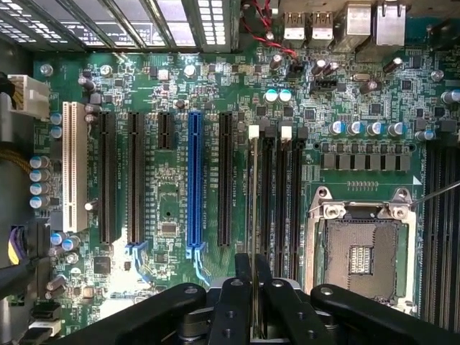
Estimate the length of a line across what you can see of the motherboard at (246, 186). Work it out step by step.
Actual span ≈ 26.7 cm
Edge pixels: (35, 194), (424, 180)
Apparent span = √((424 − 35)² + (194 − 180)²) = 389 px
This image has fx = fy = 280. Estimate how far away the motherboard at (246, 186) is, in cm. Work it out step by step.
Depth = focal length × actual span ÷ apparent span = 280 × 26.7 ÷ 389 = 19.2 cm
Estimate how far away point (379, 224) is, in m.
0.195
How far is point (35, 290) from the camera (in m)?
0.185
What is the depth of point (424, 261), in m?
0.197
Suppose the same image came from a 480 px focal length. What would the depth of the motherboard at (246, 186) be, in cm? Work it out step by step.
Depth = focal length × actual span ÷ apparent span = 480 × 26.7 ÷ 389 = 32.9 cm
